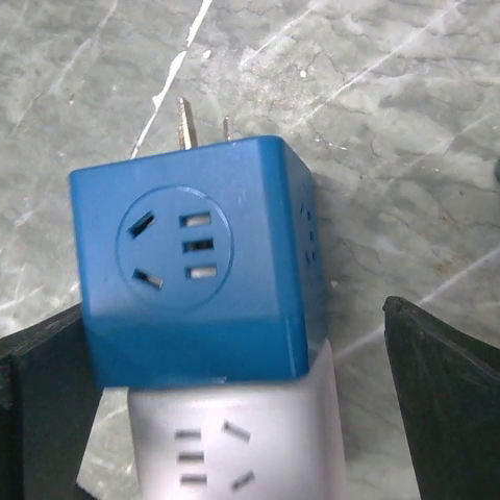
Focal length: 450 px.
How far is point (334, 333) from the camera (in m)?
0.170
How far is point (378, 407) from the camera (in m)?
0.171
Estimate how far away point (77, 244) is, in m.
0.118
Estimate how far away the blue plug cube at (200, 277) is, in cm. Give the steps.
Actual size ~ 5.7 cm
Opposite edges: (185, 150), (214, 383)
Size in the image = sqrt((214 - 185)**2 + (383 - 150)**2) = 235 px
Depth = focal length * actual size / size in the image = 450 * 5.7 / 235 = 10.9 cm
